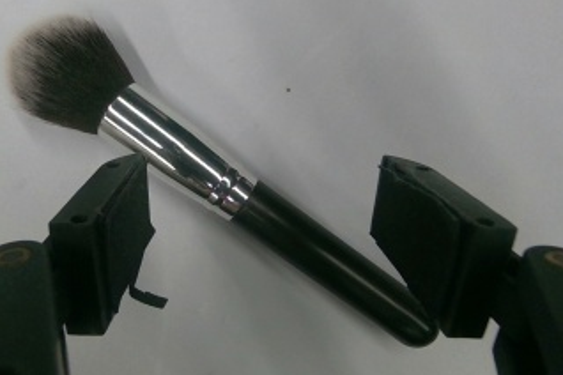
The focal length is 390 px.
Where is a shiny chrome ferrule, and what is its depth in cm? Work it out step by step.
Position in the image: (137, 124)
Endpoints: (109, 103), (247, 197)
Span in pixels = sqrt((247 - 109)^2 + (197 - 103)^2) = 167 px
Real span ≈ 4.9 cm
Distance = focal length * real span / span in pixels = 390 * 4.9 / 167 = 11.4 cm
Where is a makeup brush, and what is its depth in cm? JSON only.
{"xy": [77, 89], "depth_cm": 10.9}
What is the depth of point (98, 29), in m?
0.12
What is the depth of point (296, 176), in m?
0.14
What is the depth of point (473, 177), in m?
0.14
